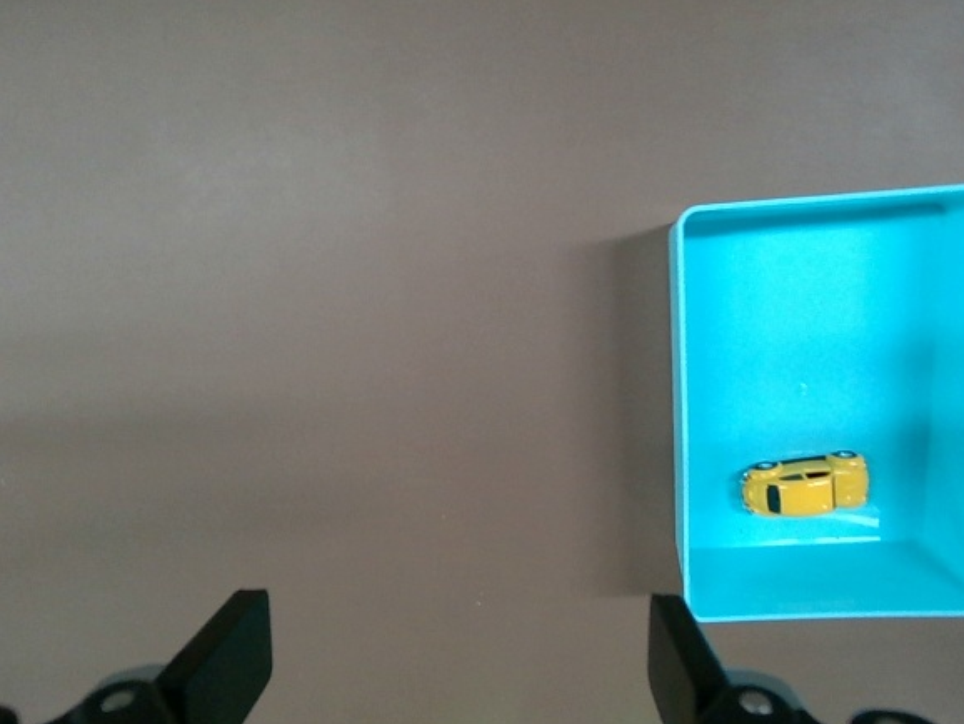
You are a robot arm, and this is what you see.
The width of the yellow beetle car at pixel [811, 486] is 0.05 m.
